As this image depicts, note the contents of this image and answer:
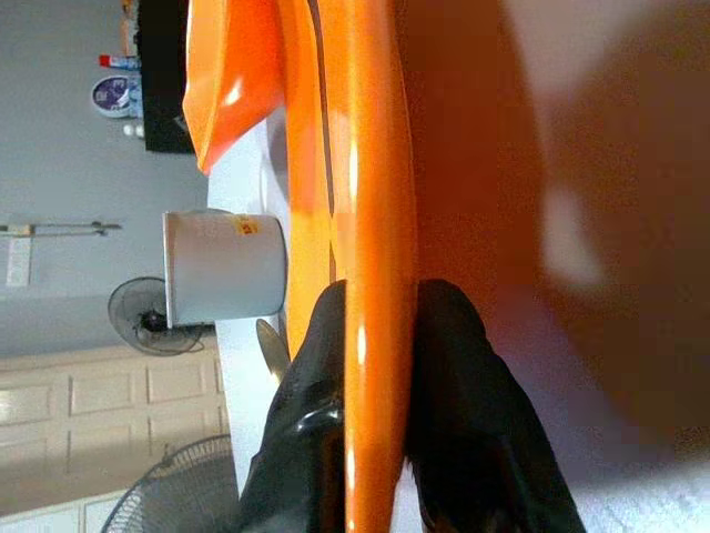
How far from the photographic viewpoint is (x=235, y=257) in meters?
0.30

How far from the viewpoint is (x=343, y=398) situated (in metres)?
0.06

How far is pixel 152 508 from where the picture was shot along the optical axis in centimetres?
76.2

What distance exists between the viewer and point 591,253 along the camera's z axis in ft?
0.29

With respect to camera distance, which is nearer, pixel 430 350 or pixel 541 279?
pixel 430 350

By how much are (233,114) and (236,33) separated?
42mm

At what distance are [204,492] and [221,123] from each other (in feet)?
2.50

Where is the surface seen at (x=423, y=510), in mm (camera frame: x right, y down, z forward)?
(10, 36, 65)

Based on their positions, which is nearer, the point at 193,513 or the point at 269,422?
the point at 269,422

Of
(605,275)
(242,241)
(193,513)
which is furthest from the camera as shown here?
(193,513)

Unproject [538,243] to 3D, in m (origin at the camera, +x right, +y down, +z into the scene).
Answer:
(0.041, -0.004, 0.100)

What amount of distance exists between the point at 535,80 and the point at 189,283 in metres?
0.24

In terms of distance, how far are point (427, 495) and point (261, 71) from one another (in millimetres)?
204

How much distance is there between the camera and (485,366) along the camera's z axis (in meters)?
0.07

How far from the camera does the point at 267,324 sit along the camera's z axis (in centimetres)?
34.8

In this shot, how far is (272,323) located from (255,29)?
0.21m

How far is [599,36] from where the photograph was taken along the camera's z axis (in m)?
0.09

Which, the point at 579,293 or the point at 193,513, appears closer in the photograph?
the point at 579,293

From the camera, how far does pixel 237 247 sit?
304 millimetres

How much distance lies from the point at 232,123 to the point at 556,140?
0.584ft

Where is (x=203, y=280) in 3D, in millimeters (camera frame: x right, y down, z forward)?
(-97, 12, 288)

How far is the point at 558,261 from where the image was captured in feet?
0.32

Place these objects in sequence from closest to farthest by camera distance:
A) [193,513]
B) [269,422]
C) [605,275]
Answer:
[269,422], [605,275], [193,513]
